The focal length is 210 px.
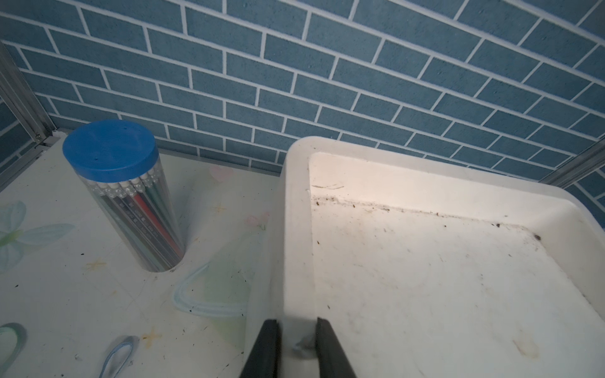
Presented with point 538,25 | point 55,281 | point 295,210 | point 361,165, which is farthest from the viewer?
point 538,25

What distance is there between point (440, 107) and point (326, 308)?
1.476 feet

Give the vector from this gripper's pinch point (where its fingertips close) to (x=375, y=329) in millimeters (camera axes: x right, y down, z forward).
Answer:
(43, 13, 18)

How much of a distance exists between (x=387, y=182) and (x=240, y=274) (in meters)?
0.28

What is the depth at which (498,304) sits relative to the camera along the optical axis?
138mm

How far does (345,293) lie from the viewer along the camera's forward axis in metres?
0.12

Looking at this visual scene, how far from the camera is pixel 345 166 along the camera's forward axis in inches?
5.78

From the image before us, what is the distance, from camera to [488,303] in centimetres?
13.7

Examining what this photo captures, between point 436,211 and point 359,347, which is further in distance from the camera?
point 436,211

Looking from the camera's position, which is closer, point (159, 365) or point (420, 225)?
point (420, 225)

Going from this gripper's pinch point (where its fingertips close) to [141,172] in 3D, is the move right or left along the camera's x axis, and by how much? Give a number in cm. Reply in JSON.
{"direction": "left", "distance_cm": 14.3}

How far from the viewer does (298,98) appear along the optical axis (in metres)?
0.40

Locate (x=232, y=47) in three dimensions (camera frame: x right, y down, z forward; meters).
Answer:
(-0.103, -0.235, 0.342)

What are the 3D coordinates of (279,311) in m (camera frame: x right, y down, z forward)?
(-0.006, 0.040, 0.083)

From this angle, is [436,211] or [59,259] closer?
[436,211]

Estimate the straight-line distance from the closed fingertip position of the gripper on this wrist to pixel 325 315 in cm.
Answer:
2.2

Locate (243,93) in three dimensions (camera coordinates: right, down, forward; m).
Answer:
(-0.097, -0.191, 0.395)

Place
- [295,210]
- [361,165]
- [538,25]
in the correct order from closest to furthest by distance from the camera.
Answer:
1. [295,210]
2. [361,165]
3. [538,25]

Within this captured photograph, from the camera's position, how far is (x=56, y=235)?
0.32 metres

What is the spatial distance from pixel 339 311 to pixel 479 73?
18.07 inches

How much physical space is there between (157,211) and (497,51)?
53.8 cm

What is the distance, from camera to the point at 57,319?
0.27 meters

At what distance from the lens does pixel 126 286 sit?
30.3 centimetres

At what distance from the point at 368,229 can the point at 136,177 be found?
0.682ft

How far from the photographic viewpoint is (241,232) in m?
0.40

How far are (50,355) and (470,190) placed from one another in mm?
462

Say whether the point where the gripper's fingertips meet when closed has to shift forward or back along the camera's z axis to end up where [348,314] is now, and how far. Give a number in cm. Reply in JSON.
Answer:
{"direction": "forward", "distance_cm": 1.8}
